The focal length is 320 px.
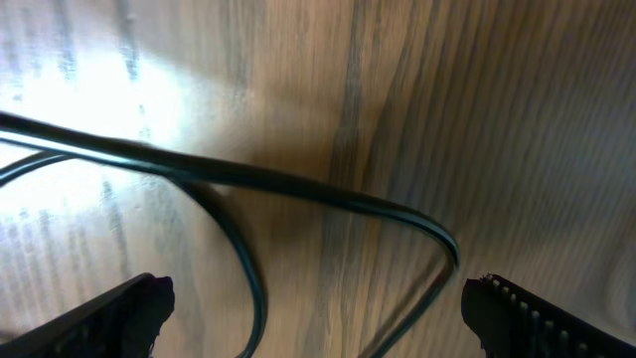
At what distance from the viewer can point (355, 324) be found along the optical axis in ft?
0.477

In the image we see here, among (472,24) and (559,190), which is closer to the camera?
(472,24)

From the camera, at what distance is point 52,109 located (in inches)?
3.83

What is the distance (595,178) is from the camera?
137 mm

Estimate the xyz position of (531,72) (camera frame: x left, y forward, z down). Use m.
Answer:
(-0.076, 0.115, -0.039)

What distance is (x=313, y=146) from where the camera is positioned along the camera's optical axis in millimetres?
113

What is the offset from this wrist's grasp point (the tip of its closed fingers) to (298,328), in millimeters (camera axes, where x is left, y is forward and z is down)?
(9, 46, 32)

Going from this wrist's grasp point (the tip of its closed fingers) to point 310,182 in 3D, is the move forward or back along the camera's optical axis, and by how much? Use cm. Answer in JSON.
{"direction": "forward", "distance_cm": 2.3}

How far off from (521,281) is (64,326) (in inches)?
6.74

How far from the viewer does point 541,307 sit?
2.76 inches

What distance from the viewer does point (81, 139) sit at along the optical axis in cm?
10.1

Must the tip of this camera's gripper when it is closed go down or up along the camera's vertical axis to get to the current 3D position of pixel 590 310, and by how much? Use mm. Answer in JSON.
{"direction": "down", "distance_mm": 34}

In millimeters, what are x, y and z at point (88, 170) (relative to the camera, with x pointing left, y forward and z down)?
(76, 105, -3)

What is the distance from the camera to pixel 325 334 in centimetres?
14.5

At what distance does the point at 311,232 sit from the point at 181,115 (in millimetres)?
62

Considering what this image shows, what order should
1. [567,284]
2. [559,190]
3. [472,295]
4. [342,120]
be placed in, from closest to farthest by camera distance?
1. [472,295]
2. [342,120]
3. [559,190]
4. [567,284]

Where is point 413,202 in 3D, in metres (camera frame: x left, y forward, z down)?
(-0.037, 0.127, 0.009)

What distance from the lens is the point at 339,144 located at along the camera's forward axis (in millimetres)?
114

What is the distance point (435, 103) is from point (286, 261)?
81mm

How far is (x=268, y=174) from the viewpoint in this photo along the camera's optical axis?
114 millimetres

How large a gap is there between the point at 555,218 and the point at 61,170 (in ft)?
0.632

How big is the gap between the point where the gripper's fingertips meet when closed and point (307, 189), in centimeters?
3.8

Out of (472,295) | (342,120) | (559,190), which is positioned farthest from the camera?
(559,190)

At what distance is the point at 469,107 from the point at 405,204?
0.139 feet

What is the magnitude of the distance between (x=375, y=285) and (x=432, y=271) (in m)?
0.026

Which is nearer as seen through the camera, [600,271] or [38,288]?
[38,288]
